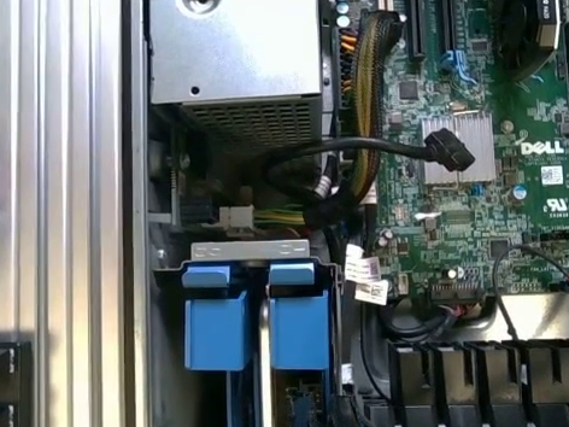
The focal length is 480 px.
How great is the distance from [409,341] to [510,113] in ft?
0.531

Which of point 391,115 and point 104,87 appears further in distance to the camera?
point 104,87

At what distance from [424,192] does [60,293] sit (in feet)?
0.882

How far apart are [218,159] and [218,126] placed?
31 millimetres

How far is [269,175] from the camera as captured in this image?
261 millimetres

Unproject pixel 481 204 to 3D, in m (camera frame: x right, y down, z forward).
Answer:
(0.127, -0.006, 0.306)

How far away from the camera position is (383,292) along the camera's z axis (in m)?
0.251

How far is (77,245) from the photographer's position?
34.8 cm

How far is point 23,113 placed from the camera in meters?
0.363

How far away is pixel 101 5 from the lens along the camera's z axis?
14.46 inches

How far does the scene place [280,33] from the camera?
0.572 ft

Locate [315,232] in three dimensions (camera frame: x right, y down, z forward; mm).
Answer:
(19, 12, 292)

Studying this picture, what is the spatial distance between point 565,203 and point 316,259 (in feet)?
0.698

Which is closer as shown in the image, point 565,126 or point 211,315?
point 211,315

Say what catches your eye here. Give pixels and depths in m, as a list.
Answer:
- ribbed table [41, 120]: 0.361 m

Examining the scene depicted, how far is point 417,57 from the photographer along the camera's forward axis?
0.311 metres

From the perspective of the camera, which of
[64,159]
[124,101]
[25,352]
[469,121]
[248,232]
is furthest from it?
[64,159]

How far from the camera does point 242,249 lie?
0.579 ft
